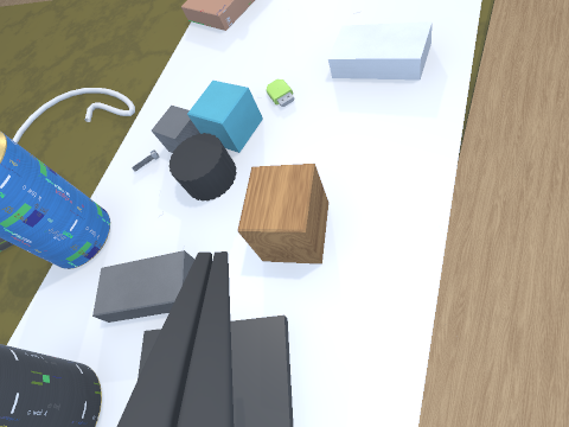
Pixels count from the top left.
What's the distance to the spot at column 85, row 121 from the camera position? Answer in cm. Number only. 45.1
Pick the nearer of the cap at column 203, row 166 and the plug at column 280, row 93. cap
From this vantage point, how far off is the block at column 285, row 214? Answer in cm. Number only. 24.1
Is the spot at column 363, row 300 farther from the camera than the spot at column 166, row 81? no
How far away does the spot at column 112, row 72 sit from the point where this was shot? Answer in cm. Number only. 48.7
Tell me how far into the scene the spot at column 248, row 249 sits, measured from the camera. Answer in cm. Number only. 29.8
